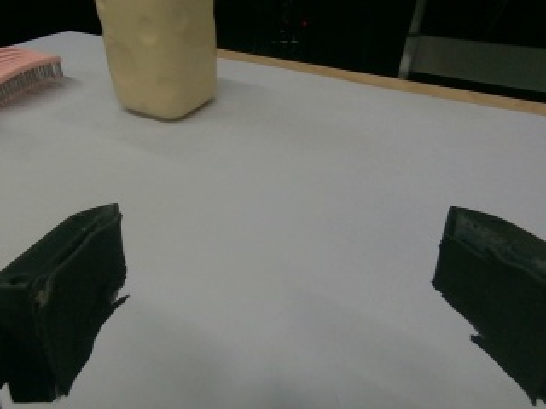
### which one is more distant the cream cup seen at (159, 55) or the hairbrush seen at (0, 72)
the hairbrush

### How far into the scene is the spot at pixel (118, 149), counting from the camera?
about 299 millimetres

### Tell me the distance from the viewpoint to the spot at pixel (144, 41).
about 293 millimetres

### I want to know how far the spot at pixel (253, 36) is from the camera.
about 1652 millimetres

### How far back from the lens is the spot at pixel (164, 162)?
about 284 millimetres

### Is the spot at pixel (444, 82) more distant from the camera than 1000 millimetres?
yes

